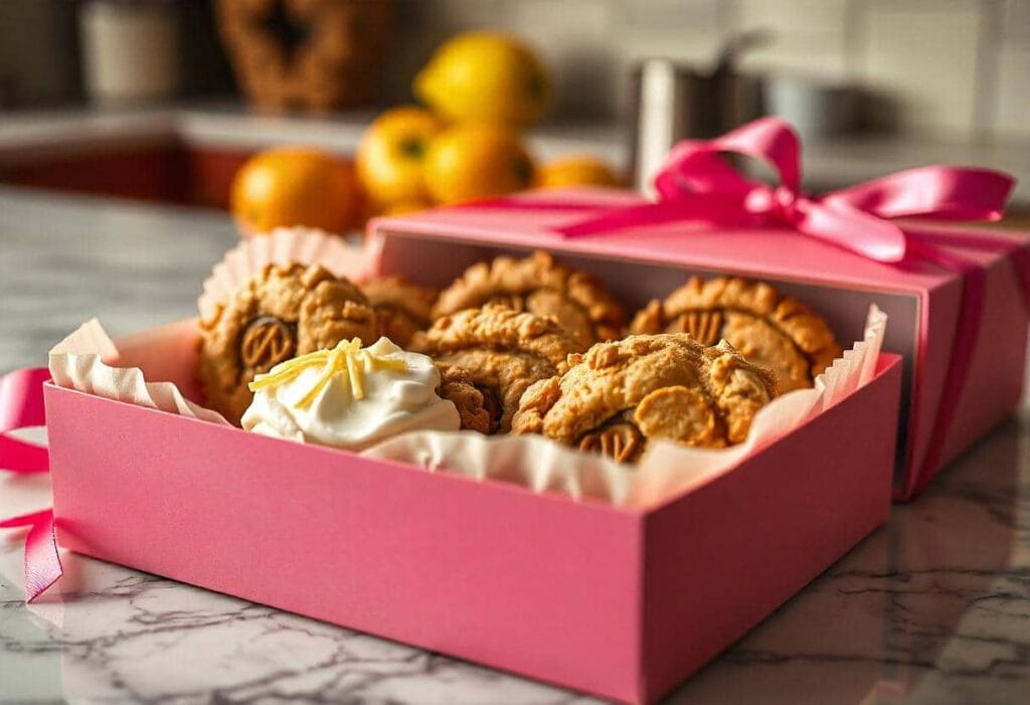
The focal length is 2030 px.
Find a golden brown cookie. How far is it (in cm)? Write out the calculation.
Location: (648, 397)
Endpoints: (518, 409), (774, 385)
Size in pixels = √((774 − 518)² + (409 − 385)²) = 257 px
Actual size ≈ 6.8 cm
Depth = focal length × actual size ÷ size in pixels = 2030 × 6.8 ÷ 257 = 53.7 cm
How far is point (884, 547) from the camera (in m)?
0.591
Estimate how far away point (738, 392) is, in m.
0.539
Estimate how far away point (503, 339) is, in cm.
60.0
